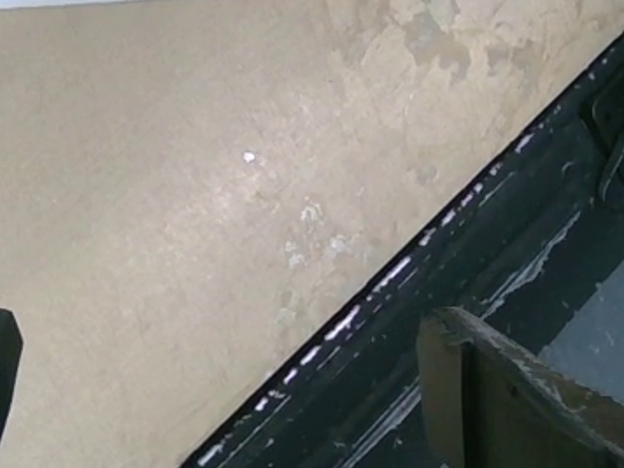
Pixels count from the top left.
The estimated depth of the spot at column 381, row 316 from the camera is 41.8 cm.
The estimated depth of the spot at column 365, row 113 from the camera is 40.0 cm.
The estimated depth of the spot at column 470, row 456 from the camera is 12.5 cm.
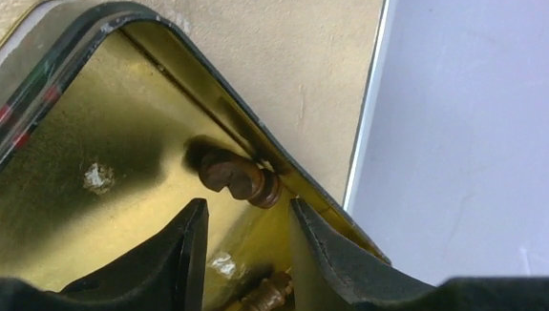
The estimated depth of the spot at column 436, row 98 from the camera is 25.6 cm.
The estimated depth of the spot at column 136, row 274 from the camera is 7.9 cm.
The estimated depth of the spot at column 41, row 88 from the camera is 7.7 cm.
